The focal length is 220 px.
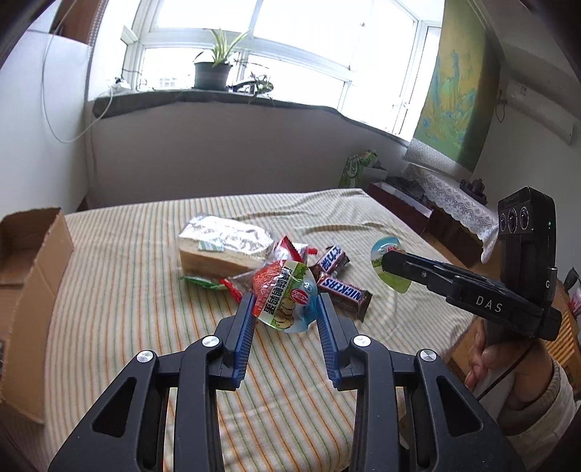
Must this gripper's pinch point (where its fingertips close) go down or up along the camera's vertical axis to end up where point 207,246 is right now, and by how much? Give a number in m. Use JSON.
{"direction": "up", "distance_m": 0.029}

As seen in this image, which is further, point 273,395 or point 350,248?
point 350,248

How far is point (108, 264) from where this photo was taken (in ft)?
0.688

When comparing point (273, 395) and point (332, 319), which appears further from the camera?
point (273, 395)

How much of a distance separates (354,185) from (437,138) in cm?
80.4

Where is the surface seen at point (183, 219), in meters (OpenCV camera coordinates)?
(-0.156, -0.033, 0.313)

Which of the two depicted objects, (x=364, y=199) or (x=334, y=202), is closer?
(x=334, y=202)

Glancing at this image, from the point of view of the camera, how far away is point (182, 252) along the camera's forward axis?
22.6 cm

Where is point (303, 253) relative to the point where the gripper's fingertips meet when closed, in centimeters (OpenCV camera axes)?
(2.0, -2.1, 13.4)

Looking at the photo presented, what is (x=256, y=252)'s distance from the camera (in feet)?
0.795

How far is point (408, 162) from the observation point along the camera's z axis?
114.7 centimetres

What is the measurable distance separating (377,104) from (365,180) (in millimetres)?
1334

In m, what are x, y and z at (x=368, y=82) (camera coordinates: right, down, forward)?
(0.715, -1.381, 1.491)

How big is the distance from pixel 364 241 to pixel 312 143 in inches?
24.46

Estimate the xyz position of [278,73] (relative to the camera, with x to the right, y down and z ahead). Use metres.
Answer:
(-0.053, -1.181, 1.244)

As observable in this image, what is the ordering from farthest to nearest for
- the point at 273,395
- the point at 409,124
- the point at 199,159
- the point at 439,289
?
the point at 409,124 → the point at 199,159 → the point at 273,395 → the point at 439,289

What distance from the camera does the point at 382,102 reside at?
5.561 feet

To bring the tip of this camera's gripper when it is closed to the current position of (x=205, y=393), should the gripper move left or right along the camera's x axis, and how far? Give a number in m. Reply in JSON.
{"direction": "left", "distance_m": 0.024}

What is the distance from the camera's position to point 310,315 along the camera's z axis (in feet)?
0.366

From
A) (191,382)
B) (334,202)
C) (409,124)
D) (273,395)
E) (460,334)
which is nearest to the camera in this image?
(191,382)

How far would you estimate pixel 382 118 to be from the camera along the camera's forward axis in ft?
5.959

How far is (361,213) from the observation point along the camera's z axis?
46.1cm

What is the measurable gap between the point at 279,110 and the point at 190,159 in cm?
35.9

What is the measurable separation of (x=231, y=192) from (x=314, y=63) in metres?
1.269

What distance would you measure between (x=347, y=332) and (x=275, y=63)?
168.6 cm

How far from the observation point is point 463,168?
149.7cm

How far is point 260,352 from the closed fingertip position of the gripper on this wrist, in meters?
0.086
